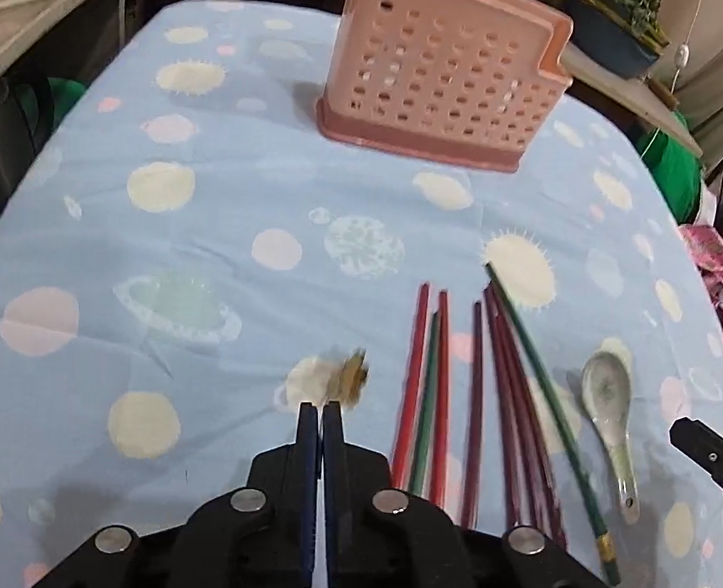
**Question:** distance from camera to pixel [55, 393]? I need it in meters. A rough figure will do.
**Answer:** 0.17 m

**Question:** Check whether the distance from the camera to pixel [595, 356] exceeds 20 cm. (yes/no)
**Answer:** yes

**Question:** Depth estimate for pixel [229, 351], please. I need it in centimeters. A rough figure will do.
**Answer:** 21 cm

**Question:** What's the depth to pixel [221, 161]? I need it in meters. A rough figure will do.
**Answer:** 0.28 m

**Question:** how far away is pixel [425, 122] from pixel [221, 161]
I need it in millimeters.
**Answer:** 158 mm

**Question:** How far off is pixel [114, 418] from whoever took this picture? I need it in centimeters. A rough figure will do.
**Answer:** 18 cm

